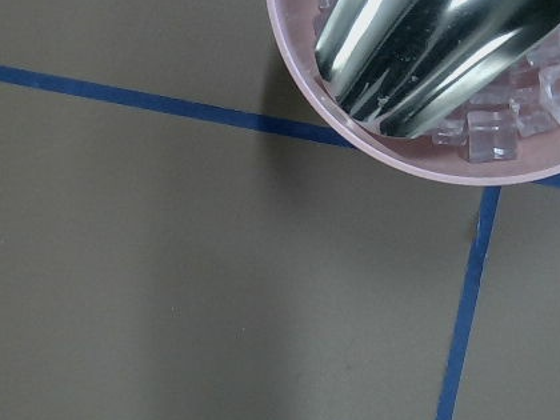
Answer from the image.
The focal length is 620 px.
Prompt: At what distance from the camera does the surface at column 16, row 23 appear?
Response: Approximately 39.9 centimetres

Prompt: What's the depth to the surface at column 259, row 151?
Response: Approximately 38.6 centimetres

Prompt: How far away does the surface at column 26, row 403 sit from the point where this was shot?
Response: Approximately 40.7 centimetres

